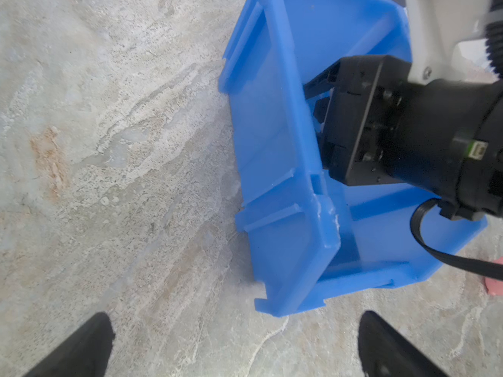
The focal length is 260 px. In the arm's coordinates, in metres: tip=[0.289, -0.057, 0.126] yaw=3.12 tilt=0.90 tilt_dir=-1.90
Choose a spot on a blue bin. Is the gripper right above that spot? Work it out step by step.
Blue bin: at (331, 241)
Going straight down, the gripper lands at: (178, 307)
Gap right in the image ~ 0.054 m
Gap up in the image ~ 0.032 m
Image right, in the arm's axes = (cos(yaw), sin(yaw)) = (cos(3.12), sin(3.12)) = (-1.000, 0.022)
Image up, in the arm's axes = (-sin(yaw), cos(yaw)) = (-0.022, -1.000)
Move = gap right * image right + gap up * image up = 0.054 * (-1.000, 0.022) + 0.032 * (-0.022, -1.000) = (-0.055, -0.031) m
New position = tip + move = (0.289, -0.057) + (-0.055, -0.031) = (0.234, -0.088) m
Distance to move = sqrt((-0.055)**2 + (-0.031)**2) = 0.063 m
Lined up (within 0.02 m)? 0.063 >= 0.02, so no
